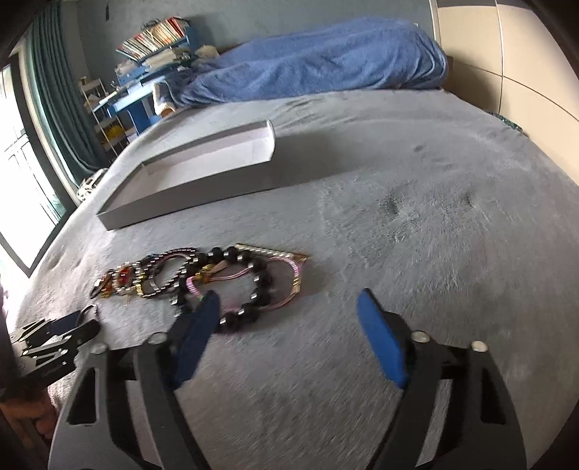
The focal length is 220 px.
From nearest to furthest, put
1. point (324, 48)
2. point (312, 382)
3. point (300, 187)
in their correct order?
point (312, 382) → point (300, 187) → point (324, 48)

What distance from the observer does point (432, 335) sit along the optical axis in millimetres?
112

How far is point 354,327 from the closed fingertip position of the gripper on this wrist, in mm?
48

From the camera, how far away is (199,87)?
2.706 feet

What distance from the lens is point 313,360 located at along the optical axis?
0.12 meters

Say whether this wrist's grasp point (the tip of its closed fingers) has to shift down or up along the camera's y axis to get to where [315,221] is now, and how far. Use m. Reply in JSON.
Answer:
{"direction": "up", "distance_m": 0.051}

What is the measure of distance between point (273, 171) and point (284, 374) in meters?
0.21

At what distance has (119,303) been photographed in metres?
0.18

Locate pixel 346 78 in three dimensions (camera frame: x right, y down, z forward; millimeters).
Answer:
(243, -641, 710)

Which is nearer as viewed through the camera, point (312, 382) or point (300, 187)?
point (312, 382)

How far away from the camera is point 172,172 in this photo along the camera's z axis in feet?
1.25

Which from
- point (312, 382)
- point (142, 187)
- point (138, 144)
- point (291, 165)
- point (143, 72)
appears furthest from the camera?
point (143, 72)

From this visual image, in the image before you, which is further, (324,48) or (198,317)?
(324,48)

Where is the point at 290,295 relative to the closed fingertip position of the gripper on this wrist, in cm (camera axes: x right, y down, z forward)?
(0.2, 0.6, 2.8)

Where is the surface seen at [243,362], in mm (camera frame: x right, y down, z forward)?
(-28, 82, 127)

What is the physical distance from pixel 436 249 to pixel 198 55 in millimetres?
1865

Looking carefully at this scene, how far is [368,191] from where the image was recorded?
230 millimetres

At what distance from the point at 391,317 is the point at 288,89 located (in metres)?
0.96

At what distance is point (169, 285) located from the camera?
0.18 meters

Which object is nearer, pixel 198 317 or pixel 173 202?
pixel 198 317

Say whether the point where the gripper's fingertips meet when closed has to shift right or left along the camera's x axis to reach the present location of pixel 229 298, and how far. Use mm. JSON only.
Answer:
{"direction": "left", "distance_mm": 46}

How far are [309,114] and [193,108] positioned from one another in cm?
71.2

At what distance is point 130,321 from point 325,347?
0.572ft

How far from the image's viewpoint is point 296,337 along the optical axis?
5.33 inches

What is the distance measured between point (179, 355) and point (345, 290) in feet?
0.40

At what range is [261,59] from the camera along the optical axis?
2.852 feet

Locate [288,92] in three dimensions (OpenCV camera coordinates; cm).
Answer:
(0.6, -60.9, 79.8)
